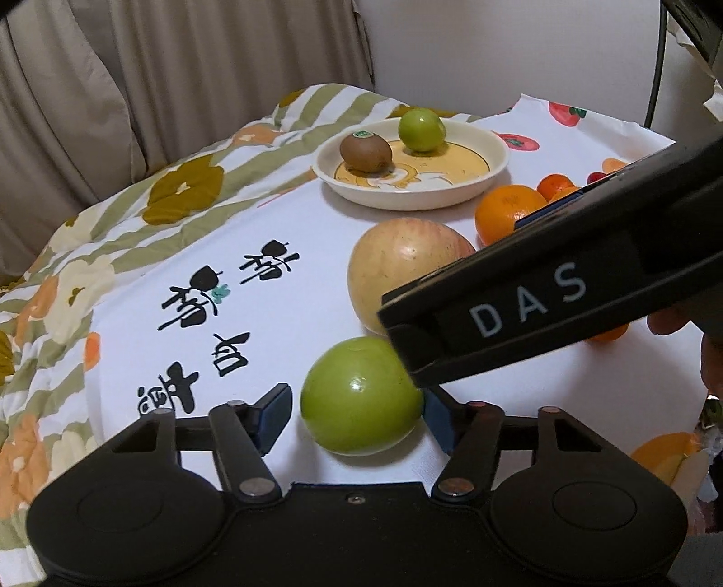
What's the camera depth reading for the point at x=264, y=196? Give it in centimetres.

71.1 centimetres

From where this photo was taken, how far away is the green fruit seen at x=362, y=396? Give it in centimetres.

12.2 centimetres

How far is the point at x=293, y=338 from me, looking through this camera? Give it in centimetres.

21.2 centimetres

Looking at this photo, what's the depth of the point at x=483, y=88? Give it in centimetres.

88.2 centimetres

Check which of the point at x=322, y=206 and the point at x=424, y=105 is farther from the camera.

the point at x=424, y=105

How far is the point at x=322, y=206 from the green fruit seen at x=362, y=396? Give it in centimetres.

23.4 centimetres

